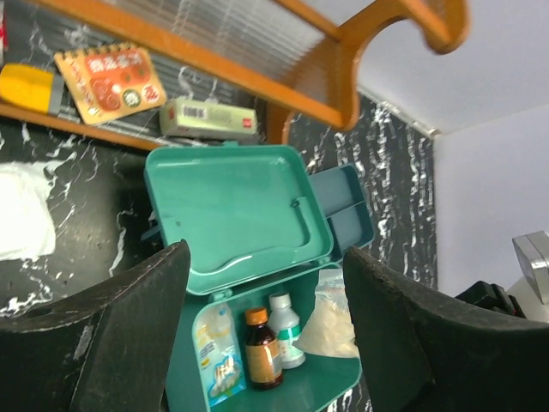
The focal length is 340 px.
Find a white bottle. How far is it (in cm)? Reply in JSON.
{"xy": [283, 322], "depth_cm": 46.5}
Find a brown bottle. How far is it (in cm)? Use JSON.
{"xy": [263, 358], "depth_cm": 43.5}
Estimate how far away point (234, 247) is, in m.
0.378
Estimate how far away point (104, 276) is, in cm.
37.2
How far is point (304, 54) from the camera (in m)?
0.409
